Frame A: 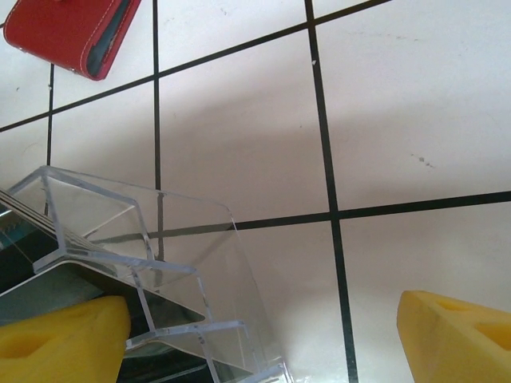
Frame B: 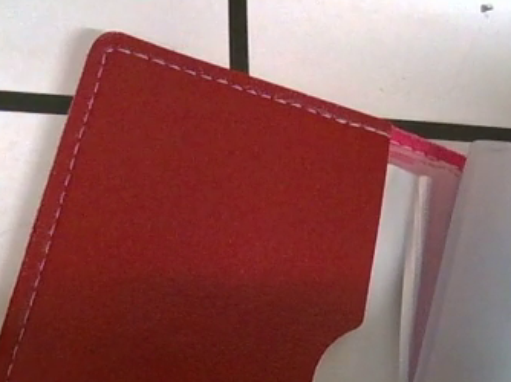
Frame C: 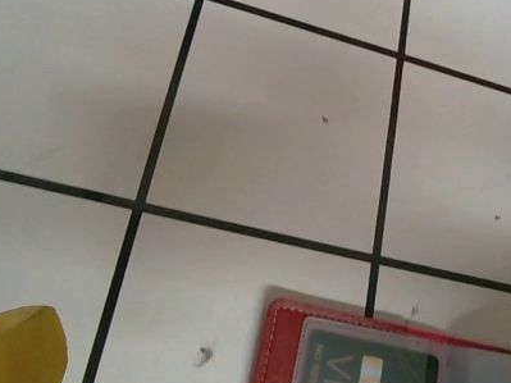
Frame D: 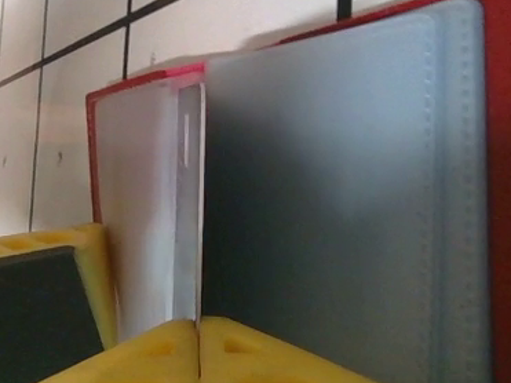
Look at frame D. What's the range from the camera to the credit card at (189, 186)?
Depth: 132 mm.
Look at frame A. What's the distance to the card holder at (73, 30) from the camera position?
211 mm from the camera.
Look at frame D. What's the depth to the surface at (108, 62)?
Around 197 mm.
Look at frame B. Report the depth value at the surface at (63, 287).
99 mm.
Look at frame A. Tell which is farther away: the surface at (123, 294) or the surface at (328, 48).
That's the surface at (328, 48).
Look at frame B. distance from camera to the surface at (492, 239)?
It's about 115 mm away.
